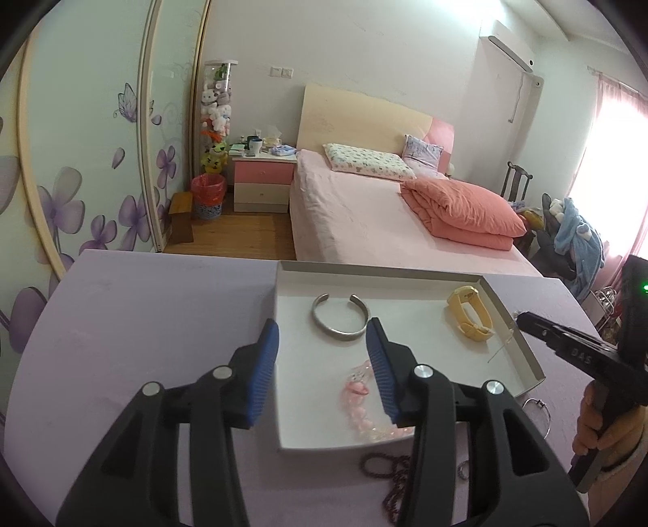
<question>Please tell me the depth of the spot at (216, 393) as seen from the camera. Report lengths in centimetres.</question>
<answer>About 6.7 centimetres.</answer>
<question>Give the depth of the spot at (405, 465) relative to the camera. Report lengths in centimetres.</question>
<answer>Estimated at 15.4 centimetres.</answer>
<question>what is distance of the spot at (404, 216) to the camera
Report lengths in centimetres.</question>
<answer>I'd estimate 128.5 centimetres.</answer>
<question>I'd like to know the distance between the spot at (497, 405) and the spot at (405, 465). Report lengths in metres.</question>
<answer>Somewhere around 0.160 metres.</answer>
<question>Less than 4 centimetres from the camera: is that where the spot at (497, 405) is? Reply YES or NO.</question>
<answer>NO</answer>
